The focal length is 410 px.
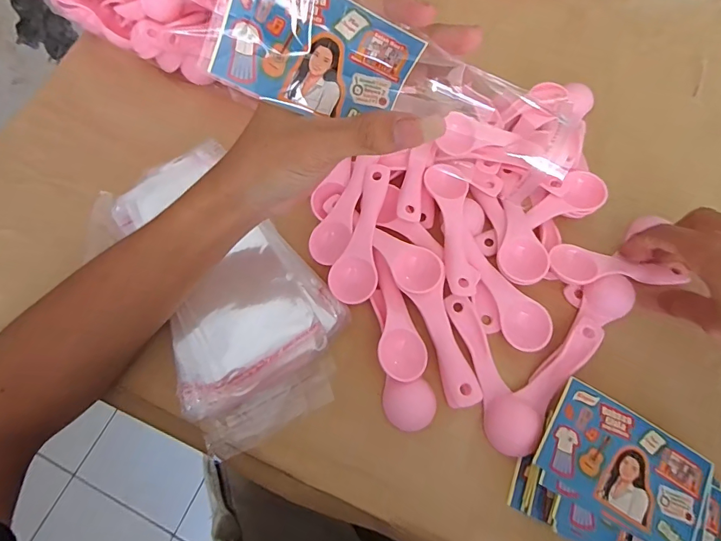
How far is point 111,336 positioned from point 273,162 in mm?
156

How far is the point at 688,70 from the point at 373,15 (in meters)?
0.402

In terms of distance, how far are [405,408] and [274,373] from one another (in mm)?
92

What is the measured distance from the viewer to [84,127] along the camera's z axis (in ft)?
1.263

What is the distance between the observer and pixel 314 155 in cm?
19.9

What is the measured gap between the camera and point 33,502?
42.07 inches

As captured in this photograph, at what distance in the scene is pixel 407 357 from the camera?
0.291 m

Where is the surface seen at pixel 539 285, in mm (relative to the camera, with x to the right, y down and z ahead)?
(142, 11, 326)

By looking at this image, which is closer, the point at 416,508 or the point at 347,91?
the point at 347,91

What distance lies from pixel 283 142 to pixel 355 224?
12.2 cm

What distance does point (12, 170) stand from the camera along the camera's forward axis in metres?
0.355

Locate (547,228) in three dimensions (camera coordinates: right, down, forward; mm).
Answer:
(151, -35, 328)

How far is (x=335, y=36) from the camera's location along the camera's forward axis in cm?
19.3

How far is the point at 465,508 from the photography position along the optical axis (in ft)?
0.894

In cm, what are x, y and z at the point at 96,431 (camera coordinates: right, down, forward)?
(-71.0, 42.7, 114.3)

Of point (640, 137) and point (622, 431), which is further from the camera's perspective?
point (640, 137)

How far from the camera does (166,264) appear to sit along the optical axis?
246mm

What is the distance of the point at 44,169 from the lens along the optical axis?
0.365 m

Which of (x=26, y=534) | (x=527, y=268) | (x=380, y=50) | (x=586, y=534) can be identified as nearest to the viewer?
(x=380, y=50)

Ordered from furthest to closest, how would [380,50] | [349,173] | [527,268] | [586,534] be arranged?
[349,173]
[527,268]
[586,534]
[380,50]

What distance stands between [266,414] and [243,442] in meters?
0.023

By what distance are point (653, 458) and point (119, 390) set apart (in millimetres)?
358

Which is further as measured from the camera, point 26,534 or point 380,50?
point 26,534
